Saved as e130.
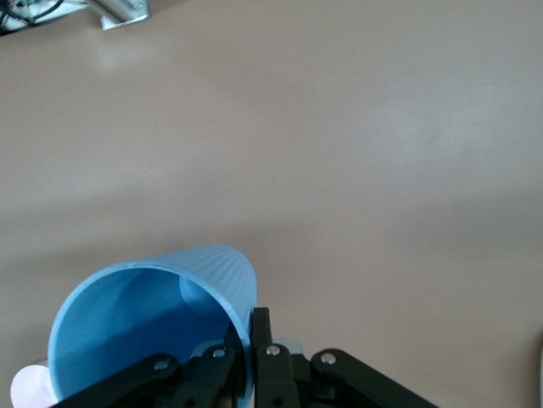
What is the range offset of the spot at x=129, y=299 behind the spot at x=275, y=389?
Around 91 mm, I think.
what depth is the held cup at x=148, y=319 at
The camera is 195 mm from the held cup at x=148, y=319.
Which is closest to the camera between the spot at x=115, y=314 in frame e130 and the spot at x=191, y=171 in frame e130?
The spot at x=115, y=314 in frame e130 is the nearer one.
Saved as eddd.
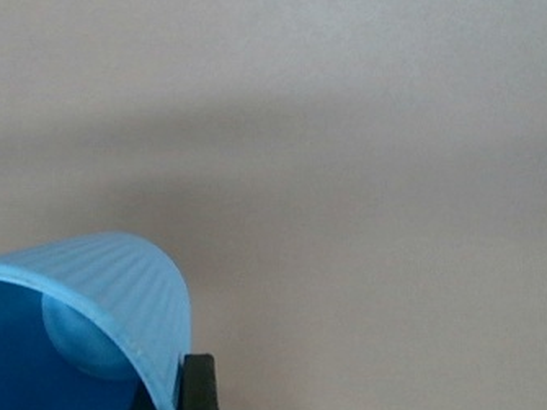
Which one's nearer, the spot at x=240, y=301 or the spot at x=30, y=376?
The spot at x=30, y=376 is the nearer one.
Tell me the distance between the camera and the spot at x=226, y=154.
It's about 447 mm away.
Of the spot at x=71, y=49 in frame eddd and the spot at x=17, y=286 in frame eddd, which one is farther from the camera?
The spot at x=71, y=49 in frame eddd, by depth.
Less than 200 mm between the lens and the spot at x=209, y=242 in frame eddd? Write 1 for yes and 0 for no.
0
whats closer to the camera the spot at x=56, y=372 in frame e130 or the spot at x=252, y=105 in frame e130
The spot at x=56, y=372 in frame e130, I think.
